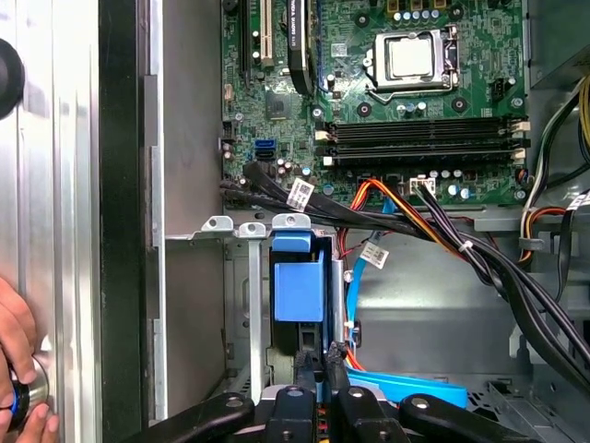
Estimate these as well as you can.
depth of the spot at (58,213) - 0.349 meters
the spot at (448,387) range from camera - 0.171 meters
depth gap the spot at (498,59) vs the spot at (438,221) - 0.045 meters
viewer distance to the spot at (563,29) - 0.249 meters
